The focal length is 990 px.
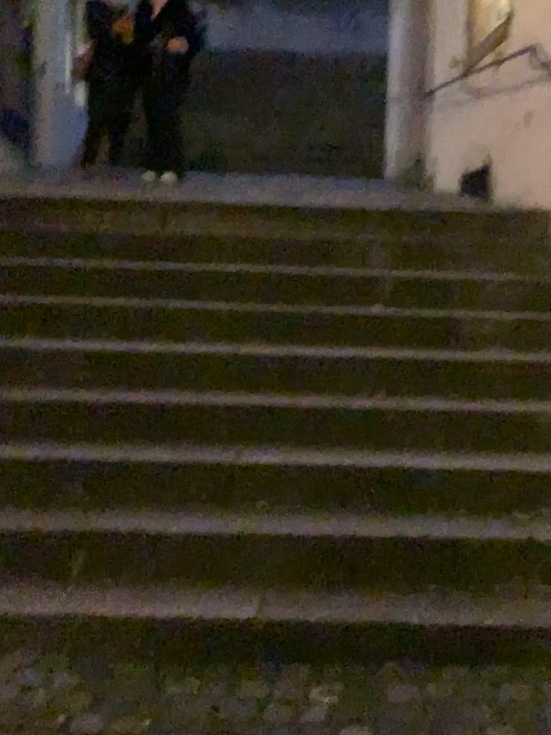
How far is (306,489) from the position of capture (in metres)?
3.55

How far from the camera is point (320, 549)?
3.29 meters

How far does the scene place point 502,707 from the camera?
8.45 ft

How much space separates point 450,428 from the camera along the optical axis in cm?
372

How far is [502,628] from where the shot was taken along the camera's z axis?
9.65 ft

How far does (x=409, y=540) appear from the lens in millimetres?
3261

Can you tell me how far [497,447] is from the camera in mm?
3686

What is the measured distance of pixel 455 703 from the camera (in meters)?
2.61

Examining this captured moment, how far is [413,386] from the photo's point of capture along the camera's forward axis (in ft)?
13.1
